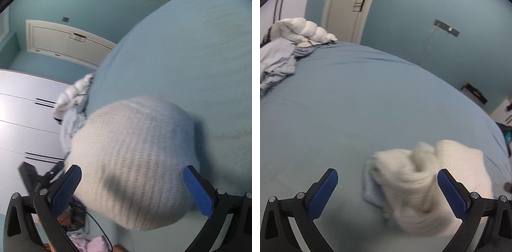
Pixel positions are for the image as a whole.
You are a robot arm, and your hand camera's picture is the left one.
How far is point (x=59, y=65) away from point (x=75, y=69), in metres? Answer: ~0.351 metres
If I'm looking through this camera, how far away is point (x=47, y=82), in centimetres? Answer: Roughly 138.4 centimetres from the viewpoint.
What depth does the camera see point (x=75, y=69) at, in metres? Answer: 2.001 metres or so.
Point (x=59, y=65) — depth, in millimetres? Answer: Close to 1845 millimetres.
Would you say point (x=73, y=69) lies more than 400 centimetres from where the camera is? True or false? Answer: false
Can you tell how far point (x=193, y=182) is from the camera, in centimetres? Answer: The depth is 7.8 centimetres.
